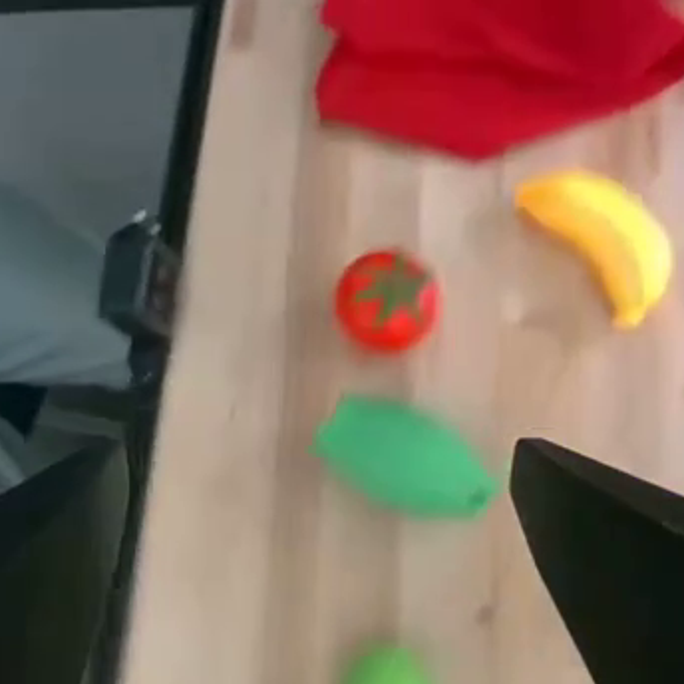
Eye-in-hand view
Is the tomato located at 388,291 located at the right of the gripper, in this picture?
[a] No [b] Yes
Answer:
[b] Yes
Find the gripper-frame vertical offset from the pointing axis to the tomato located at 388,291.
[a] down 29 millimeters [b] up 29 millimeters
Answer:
[a] down 29 millimeters
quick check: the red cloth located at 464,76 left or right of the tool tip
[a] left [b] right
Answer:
[b] right
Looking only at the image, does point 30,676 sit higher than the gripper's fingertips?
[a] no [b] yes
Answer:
[a] no
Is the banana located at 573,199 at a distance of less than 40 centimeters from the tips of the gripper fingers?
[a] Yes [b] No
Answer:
[a] Yes
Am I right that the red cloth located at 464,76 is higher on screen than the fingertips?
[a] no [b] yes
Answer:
[b] yes
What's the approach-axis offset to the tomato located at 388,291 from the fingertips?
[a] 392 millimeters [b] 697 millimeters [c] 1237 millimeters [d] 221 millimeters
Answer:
[d] 221 millimeters
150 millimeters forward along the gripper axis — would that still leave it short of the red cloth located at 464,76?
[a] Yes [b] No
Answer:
[a] Yes
